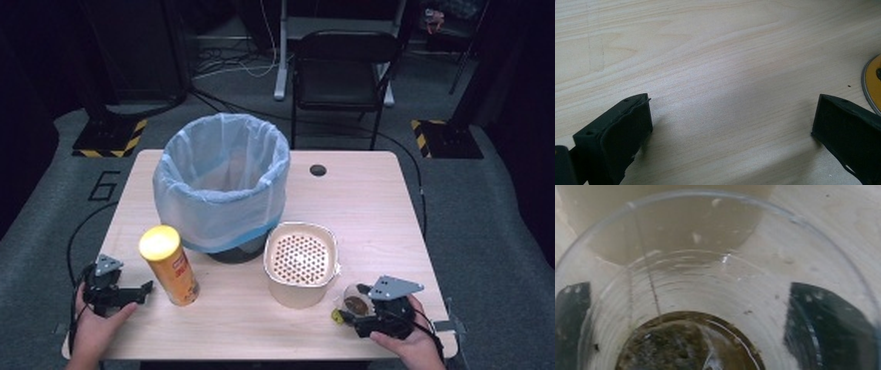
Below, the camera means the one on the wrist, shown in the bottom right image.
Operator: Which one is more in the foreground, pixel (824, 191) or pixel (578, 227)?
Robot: pixel (578, 227)
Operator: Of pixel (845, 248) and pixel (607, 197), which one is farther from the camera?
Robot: Pixel (845, 248) is farther.
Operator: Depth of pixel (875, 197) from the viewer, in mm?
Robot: 239 mm, roughly.
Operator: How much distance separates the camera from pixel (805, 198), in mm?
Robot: Somewhere near 229 mm.
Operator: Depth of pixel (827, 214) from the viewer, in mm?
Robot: I'd estimate 223 mm.
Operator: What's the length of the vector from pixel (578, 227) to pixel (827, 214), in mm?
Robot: It's about 162 mm.
